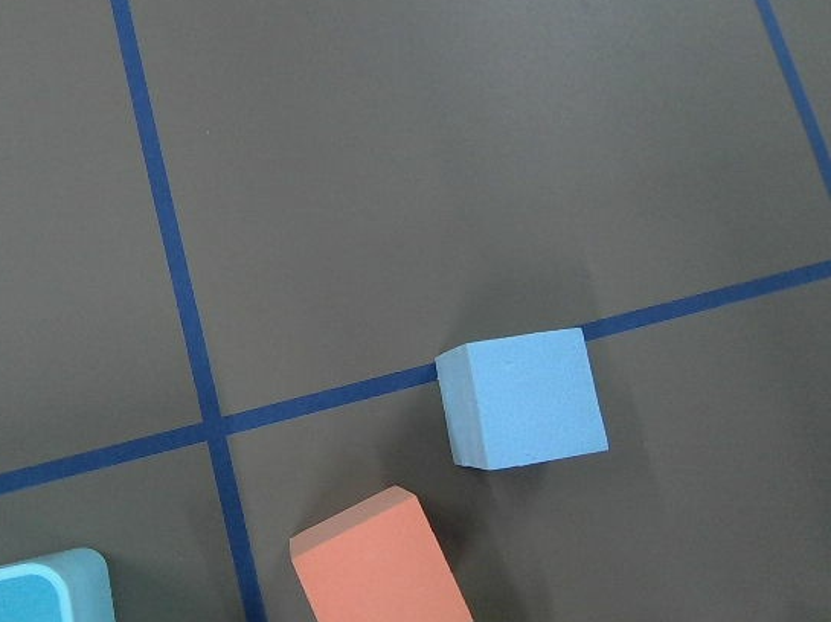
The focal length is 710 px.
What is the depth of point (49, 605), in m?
0.35
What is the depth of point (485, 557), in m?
0.38
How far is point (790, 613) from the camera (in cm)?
38.8
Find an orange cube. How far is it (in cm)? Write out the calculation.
Pixel: (371, 567)
Edge pixels: (314, 611), (441, 552)
Apparent span = sqrt((441 - 314)^2 + (611 - 552)^2) = 140 px
Actual span ≈ 6.2 cm
Distance from the camera = focal length * actual span / apparent span = 710 * 6.2 / 140 = 31.4 cm
